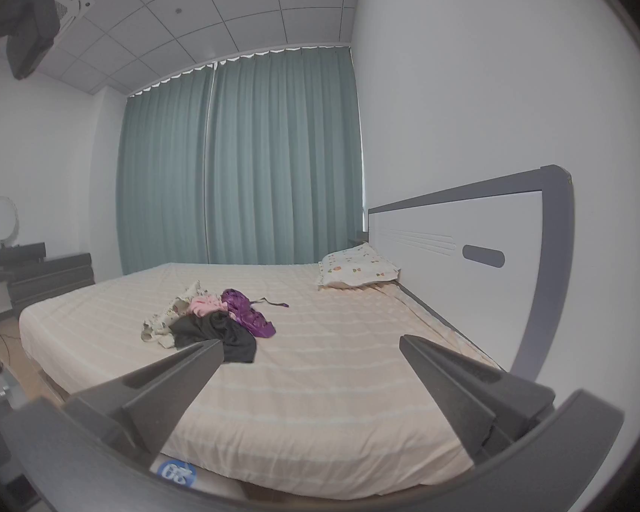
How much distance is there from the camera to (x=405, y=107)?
755 millimetres

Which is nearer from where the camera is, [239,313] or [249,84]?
[239,313]

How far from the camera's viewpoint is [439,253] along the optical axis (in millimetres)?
625

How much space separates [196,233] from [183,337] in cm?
179.7

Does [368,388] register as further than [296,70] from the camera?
No

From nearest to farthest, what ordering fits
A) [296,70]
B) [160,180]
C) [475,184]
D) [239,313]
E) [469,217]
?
[475,184]
[469,217]
[239,313]
[296,70]
[160,180]

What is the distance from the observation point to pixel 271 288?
103.0 cm

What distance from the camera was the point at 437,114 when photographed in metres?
0.530

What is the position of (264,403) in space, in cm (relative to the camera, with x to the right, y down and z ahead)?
(-10.7, 30.2, 33.2)

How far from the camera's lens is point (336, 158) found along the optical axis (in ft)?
5.986

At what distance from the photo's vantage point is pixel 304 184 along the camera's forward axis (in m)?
1.859

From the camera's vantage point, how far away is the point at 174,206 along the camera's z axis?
6.143 feet

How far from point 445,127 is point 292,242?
1.641 metres

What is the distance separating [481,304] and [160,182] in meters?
2.937

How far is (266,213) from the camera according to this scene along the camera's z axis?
1.903 meters

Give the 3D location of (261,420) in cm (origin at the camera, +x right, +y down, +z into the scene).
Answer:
(-10.4, 31.2, 29.1)

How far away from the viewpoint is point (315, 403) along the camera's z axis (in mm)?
340

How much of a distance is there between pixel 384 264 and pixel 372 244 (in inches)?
17.13

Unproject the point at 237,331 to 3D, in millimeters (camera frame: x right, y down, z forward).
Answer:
(-258, 240, 560)

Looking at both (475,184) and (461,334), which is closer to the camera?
(475,184)

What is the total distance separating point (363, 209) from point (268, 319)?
151.7 cm

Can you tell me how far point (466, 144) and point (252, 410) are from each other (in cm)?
83.7

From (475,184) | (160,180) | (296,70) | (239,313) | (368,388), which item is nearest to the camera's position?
(368,388)
